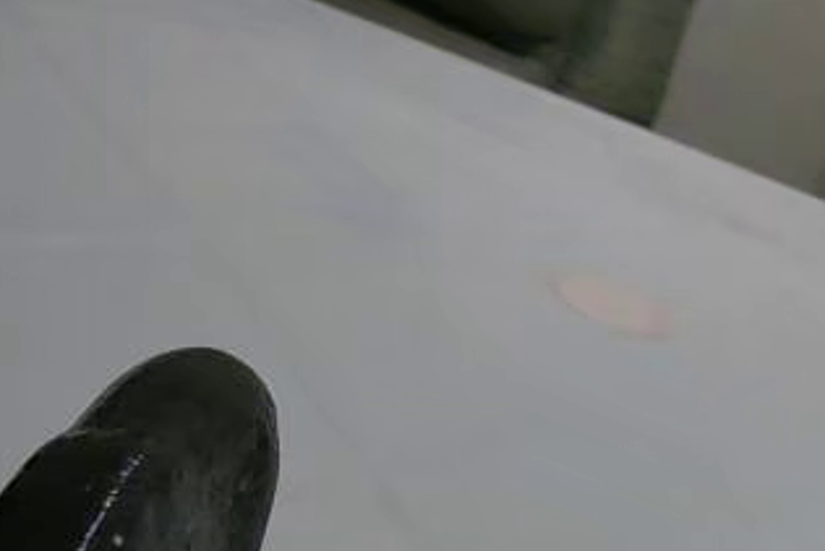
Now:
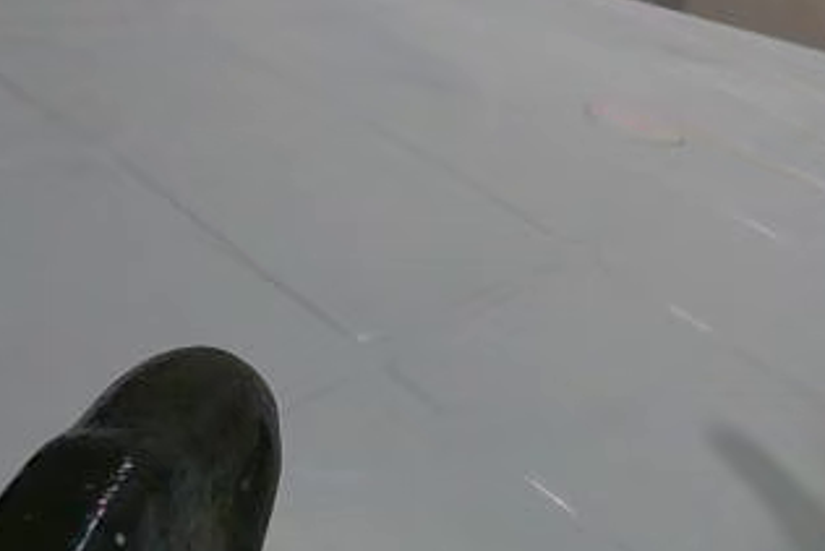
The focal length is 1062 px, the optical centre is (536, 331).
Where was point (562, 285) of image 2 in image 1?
[344, 504]
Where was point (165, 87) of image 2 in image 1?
[26, 188]
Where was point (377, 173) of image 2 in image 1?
[209, 321]
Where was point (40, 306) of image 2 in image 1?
out of view
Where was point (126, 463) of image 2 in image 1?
on the gripper
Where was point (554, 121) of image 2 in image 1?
[519, 287]
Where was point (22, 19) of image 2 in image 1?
out of view
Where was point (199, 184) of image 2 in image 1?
out of view
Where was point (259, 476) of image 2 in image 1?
on the gripper
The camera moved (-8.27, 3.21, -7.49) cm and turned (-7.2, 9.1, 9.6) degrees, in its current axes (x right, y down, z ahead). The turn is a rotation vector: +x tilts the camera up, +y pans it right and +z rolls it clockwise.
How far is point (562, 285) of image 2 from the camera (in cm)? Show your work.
Same point in image 1: (344, 504)
Lens distortion: small
With the camera's turn undone = (344, 504) rotated by (7.2, -9.1, -9.6) degrees = (190, 418)
Parallax in x = 190 - 562 = -372 px
Pixels from centre = 190 - 536 = -346 px
Depth = (focal length * move right - pixels from centre * move ahead) / parallax = (1062 * (-8.27) - (-346) * (-7.49)) / (-372) = (-8782.74 - 2591.54) / (-372) = -11374.28 / (-372) = 30.6 cm
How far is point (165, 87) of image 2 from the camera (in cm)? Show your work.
Same point in image 1: (26, 188)
Lens distortion: small
With the camera's turn undone = (26, 188) rotated by (7.2, -9.1, -9.6) degrees = (-246, 142)
Parallax in x = -246 - 165 = -411 px
Pixels from centre = -246 - 536 = -782 px
Depth = (focal length * move right - pixels from centre * move ahead) / parallax = (1062 * (-8.27) - (-782) * (-7.49)) / (-411) = (-8782.74 - 5857.18) / (-411) = -14639.92 / (-411) = 35.6 cm
